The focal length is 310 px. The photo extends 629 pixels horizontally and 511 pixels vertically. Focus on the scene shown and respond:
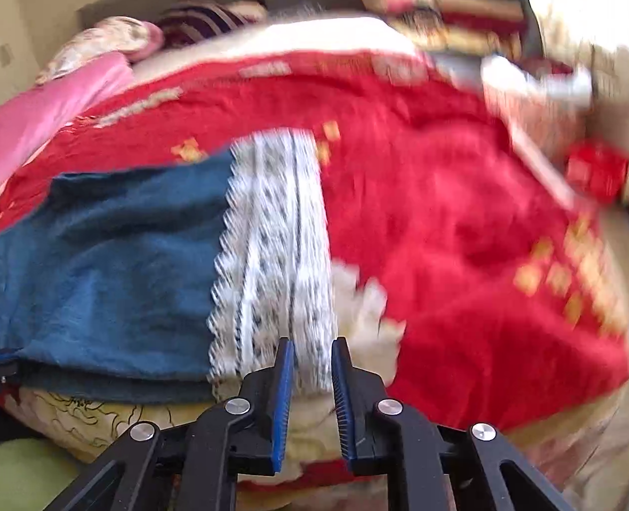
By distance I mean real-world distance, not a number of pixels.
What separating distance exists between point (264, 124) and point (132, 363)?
11.82 inches

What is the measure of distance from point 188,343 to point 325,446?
96mm

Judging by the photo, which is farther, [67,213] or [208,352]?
[67,213]

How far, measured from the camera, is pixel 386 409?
0.072 metres

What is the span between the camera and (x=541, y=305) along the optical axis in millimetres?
141

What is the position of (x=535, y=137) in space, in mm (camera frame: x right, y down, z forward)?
(976, -539, 1030)

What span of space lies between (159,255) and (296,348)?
0.428 feet

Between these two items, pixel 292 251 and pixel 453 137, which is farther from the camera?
pixel 453 137

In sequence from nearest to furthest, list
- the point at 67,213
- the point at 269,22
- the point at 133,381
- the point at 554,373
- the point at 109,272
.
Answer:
the point at 554,373 < the point at 133,381 < the point at 109,272 < the point at 67,213 < the point at 269,22

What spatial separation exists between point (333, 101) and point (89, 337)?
1.135 feet

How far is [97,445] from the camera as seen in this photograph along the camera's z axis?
0.152m

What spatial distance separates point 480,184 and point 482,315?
156 mm

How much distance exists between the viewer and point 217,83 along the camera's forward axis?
49.5 centimetres

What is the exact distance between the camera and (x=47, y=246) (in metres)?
0.223

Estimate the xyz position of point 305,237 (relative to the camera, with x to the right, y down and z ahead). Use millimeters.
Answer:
(-6, -11, 196)

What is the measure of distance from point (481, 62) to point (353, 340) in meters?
1.667

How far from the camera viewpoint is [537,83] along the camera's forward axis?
2.971 ft

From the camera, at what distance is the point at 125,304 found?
18.6 centimetres

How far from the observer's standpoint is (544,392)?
0.124 m

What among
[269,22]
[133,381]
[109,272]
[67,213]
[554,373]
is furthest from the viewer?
[269,22]

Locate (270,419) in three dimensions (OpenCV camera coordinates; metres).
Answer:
(-0.011, 0.041, 0.069)

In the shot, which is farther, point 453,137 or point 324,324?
point 453,137

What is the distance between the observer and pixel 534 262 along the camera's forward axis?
0.167 m
